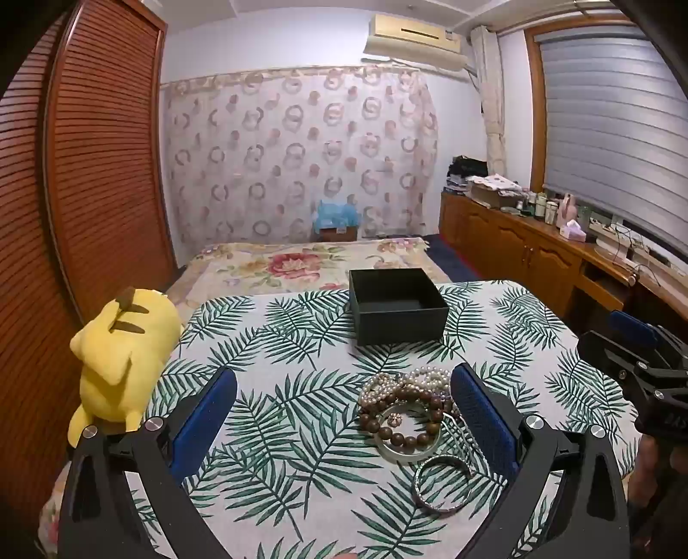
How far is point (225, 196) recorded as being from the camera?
1918mm

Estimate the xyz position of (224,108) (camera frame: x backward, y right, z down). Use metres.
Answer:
(-1.564, -0.943, -1.459)

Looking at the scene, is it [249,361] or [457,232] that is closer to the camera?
[249,361]

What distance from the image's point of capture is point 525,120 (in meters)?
1.382

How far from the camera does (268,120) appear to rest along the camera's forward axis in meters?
1.697

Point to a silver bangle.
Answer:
(443, 484)

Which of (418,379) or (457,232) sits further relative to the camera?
(457,232)

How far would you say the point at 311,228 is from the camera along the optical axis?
2.193m

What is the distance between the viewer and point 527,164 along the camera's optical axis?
1.527m

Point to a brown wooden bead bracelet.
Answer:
[406, 437]

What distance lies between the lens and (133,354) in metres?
0.437

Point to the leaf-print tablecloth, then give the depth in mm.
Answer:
(280, 344), 364 mm

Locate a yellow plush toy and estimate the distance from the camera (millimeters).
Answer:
[123,357], 399 millimeters

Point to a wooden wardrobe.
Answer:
(86, 172)

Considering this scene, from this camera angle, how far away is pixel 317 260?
1.325 meters

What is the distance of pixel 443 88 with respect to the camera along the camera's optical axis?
1.714 meters

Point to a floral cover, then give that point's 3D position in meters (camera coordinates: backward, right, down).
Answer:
[301, 262], at (-1.301, -0.209, -0.148)

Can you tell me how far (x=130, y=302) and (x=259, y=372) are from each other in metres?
0.495

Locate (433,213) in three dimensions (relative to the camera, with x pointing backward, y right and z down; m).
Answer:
(-2.291, 0.837, -0.734)

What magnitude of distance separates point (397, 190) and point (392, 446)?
7.219ft

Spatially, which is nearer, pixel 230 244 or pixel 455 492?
pixel 455 492

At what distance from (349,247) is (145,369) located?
3.932 feet

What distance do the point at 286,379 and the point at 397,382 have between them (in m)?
0.134
